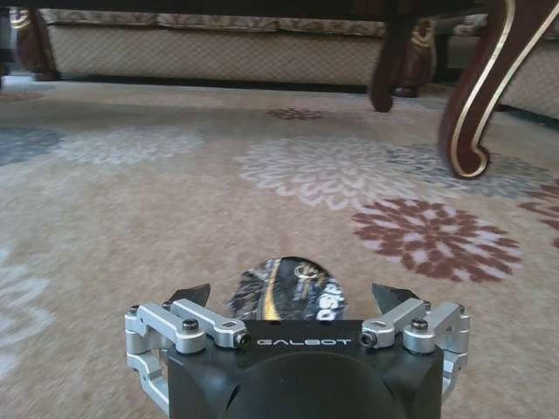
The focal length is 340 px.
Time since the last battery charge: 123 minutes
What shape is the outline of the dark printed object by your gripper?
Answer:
Round.
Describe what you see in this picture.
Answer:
A gripper is close to a round, dark, printed object on a beige flowered carpet, with curved wooden furniture legs and a patterned sofa behind it.
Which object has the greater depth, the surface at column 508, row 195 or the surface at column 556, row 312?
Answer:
I'd go with the surface at column 508, row 195.
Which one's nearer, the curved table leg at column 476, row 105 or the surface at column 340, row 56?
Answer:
It's the curved table leg at column 476, row 105.
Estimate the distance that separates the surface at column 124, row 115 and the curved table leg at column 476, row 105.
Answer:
Close to 95.6 cm.
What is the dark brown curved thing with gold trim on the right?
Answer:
A furniture leg.
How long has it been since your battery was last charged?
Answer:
It has been 123 minutes since my last battery charge.
